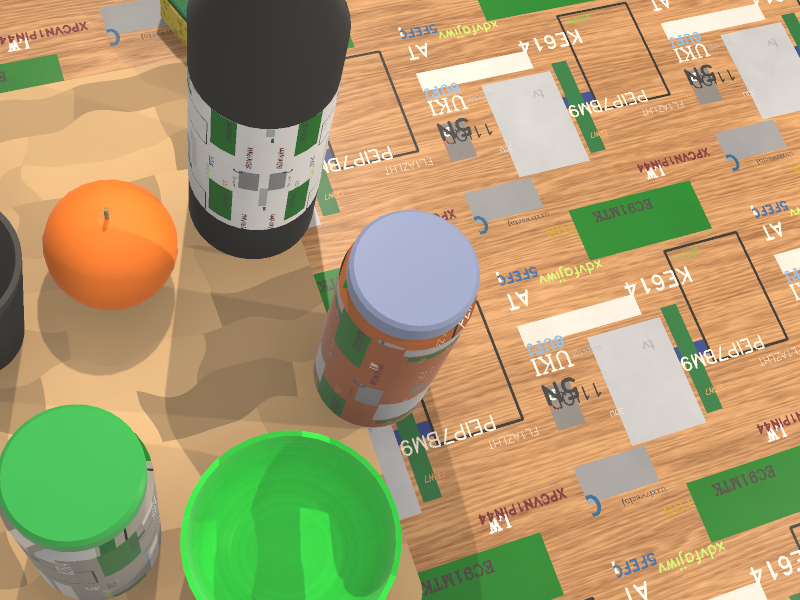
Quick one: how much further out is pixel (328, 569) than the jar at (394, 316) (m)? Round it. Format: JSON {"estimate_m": 0.10}
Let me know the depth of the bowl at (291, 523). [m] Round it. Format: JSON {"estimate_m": 0.62}
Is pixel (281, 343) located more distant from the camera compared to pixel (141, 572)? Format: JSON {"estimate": true}
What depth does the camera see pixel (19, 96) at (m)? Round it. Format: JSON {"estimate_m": 0.70}
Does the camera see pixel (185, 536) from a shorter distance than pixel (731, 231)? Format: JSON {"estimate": true}
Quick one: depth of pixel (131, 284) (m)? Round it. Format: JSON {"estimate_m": 0.61}
